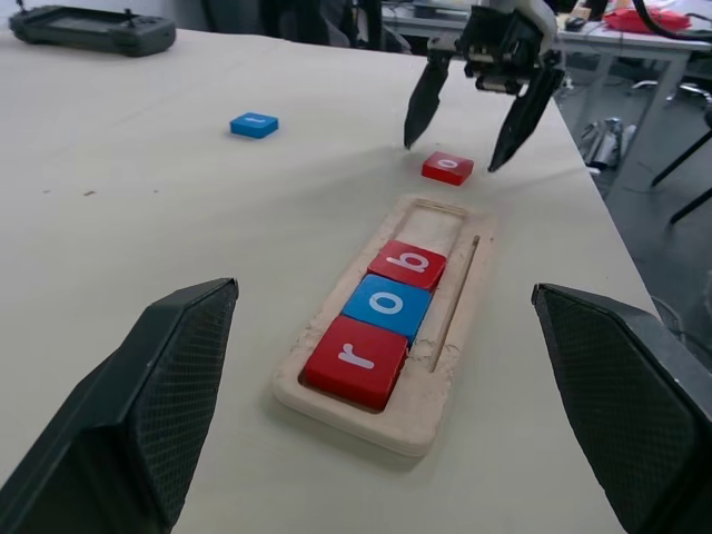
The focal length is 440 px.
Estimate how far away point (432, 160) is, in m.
0.347
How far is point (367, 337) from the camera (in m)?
0.182
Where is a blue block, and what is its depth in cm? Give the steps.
Pixel: (384, 303)
Edge pixels: (356, 289), (422, 319)
Apparent size = sqrt((422 - 356)^2 + (319 - 289)^2) = 72 px
Real size ≈ 3.5 cm
Depth = focal length * real size / apparent size = 440 * 3.5 / 72 = 21.4 cm
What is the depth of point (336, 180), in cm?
33.1
